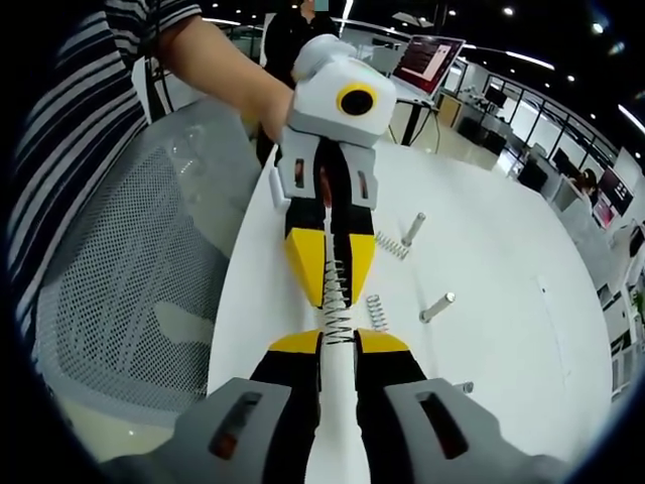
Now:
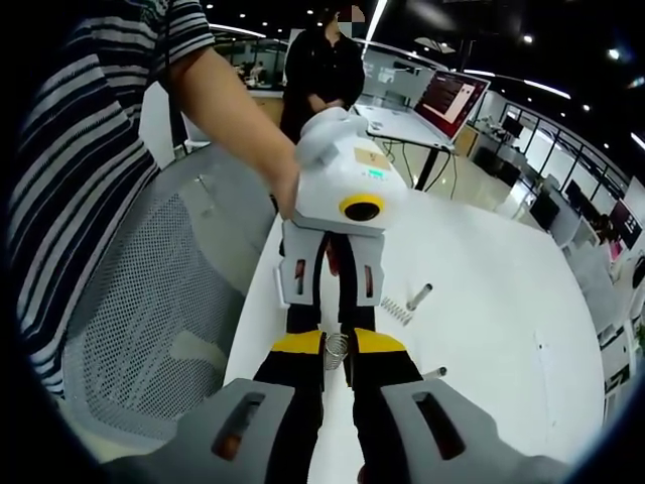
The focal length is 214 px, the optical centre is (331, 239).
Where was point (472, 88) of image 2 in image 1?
[448, 48]
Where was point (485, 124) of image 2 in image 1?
[467, 95]
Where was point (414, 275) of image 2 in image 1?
[406, 217]
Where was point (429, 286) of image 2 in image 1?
[422, 217]
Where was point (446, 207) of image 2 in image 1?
[432, 159]
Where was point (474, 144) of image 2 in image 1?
[457, 115]
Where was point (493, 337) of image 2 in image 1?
[495, 278]
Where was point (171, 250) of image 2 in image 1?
[158, 201]
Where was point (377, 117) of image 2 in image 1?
hidden
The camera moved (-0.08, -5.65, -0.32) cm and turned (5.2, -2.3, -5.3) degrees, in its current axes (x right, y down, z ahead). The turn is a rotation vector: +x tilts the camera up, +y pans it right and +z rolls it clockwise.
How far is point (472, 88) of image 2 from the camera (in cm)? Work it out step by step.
Match in image 1: (448, 48)
Lens distortion: too large to triangulate
Estimated depth ~ 39.1 cm
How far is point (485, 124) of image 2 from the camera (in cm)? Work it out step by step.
Match in image 1: (467, 95)
Lens distortion: too large to triangulate
Estimated depth ~ 363.5 cm
